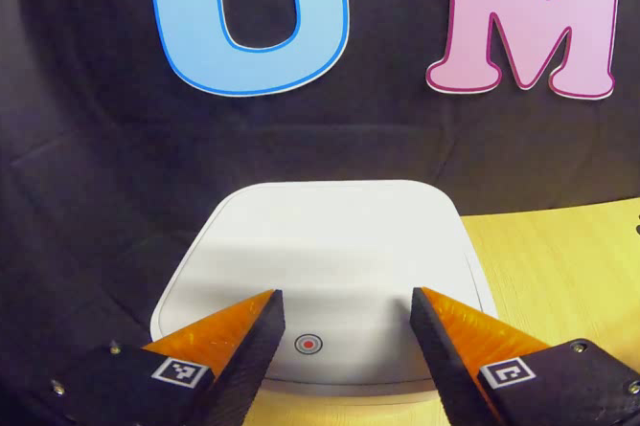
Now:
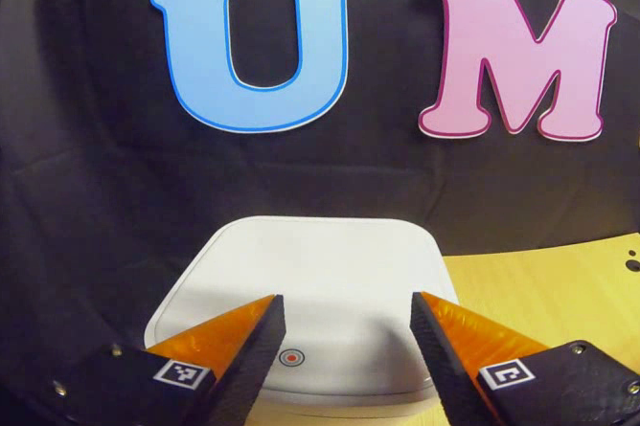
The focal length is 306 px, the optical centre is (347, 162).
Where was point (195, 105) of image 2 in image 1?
[190, 72]
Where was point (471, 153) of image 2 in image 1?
[482, 109]
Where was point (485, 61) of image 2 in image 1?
[493, 15]
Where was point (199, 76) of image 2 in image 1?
[192, 41]
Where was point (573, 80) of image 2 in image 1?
[584, 38]
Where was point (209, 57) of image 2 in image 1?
[201, 22]
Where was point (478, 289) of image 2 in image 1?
[493, 254]
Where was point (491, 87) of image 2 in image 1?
[501, 42]
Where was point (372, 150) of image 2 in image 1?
[379, 109]
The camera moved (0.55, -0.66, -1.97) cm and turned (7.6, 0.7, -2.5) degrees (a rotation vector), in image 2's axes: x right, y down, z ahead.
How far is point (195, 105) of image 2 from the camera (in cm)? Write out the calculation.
In image 1: (190, 72)
Lens distortion: too large to triangulate
Depth ≈ 44.8 cm
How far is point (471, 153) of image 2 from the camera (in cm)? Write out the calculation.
In image 1: (482, 109)
Lens distortion: too large to triangulate
Depth ≈ 49.0 cm
